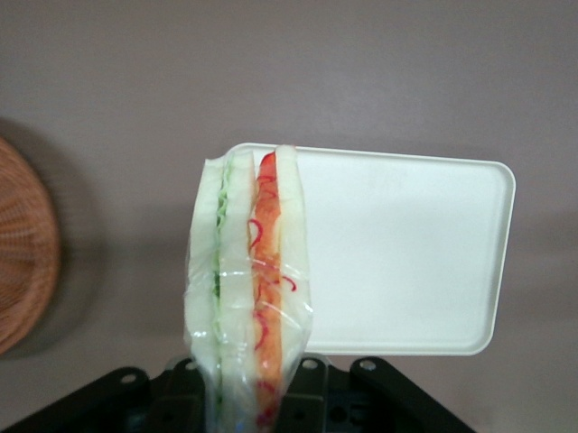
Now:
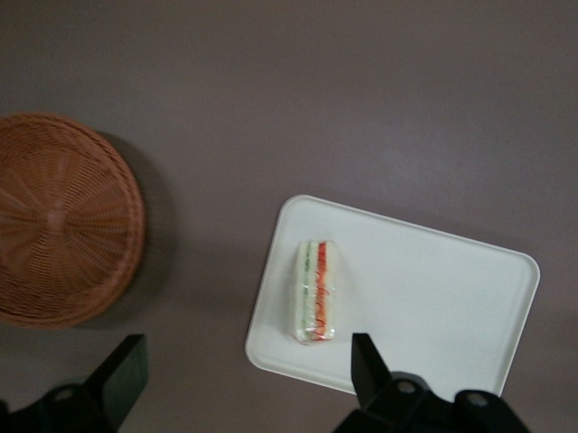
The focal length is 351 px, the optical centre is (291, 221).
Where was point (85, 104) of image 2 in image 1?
out of view
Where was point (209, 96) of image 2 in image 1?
[102, 44]
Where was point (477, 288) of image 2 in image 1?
[454, 209]
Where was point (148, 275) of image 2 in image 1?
[81, 277]
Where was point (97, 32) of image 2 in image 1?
out of view
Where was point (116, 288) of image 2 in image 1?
[38, 300]
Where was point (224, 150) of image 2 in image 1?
[136, 108]
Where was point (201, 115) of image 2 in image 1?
[98, 70]
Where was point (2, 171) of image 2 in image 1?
out of view
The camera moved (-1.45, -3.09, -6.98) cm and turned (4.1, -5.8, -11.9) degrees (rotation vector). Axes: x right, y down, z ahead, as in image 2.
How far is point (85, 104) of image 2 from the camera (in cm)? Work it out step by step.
In image 1: out of view, so can't triangulate
Depth by eye: about 51.0 cm
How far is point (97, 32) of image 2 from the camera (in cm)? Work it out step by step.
In image 1: out of view, so can't triangulate
Depth by eye: about 50.3 cm
